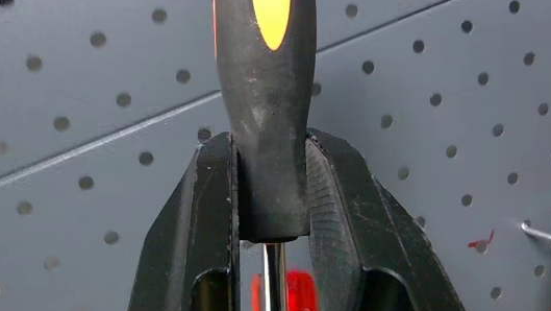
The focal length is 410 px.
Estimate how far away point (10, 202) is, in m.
0.181
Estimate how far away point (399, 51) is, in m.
0.203
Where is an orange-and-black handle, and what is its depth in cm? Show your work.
Position in the image: (265, 15)
Endpoints: (215, 55), (314, 52)
Apparent size = √((314 - 215)² + (55 - 52)²) = 99 px
Real size ≈ 2.3 cm
Distance = focal length · real size / apparent size = 410 · 2.3 / 99 = 9.5 cm
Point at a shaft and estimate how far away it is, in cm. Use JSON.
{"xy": [274, 252], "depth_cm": 9.3}
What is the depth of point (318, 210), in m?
0.082
